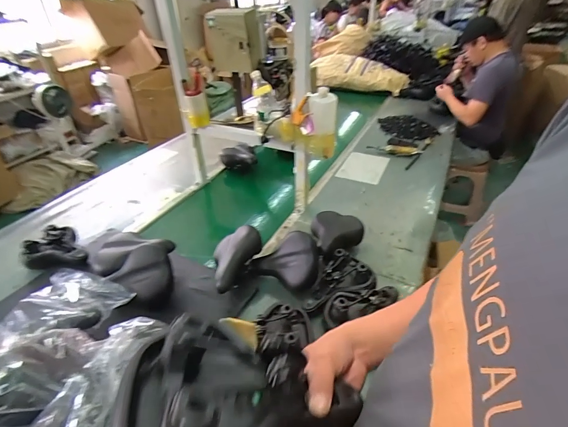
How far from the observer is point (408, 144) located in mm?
1745

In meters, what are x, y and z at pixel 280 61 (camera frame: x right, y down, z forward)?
(-0.024, -0.908, 1.947)

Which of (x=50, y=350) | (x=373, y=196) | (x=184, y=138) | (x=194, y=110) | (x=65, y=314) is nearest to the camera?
(x=50, y=350)

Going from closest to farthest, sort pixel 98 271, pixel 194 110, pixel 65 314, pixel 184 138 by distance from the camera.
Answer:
pixel 65 314 < pixel 98 271 < pixel 194 110 < pixel 184 138

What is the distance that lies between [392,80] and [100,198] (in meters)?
2.080

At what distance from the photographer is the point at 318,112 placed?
1061 mm

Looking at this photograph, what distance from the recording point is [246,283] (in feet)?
3.307

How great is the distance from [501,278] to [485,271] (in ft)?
0.050

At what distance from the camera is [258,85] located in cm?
114.9

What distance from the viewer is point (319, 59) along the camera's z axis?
104.23 inches

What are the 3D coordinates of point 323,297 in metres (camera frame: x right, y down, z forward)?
(0.112, 0.240, 0.927)

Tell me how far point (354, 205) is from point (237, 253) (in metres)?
0.565

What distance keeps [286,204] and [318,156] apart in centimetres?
73.8

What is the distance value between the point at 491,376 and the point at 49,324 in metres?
0.939

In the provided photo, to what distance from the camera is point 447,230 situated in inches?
82.95

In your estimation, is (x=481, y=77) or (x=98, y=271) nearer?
(x=98, y=271)

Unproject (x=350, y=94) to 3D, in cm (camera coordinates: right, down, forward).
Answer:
(48.6, -87.2, 239.0)

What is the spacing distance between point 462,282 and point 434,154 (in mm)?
1591

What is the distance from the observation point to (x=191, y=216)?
5.120 ft

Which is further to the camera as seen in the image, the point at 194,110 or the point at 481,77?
the point at 481,77

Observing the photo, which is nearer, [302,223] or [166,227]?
[302,223]

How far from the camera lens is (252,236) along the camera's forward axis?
1053 millimetres

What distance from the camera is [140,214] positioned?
135.4 centimetres
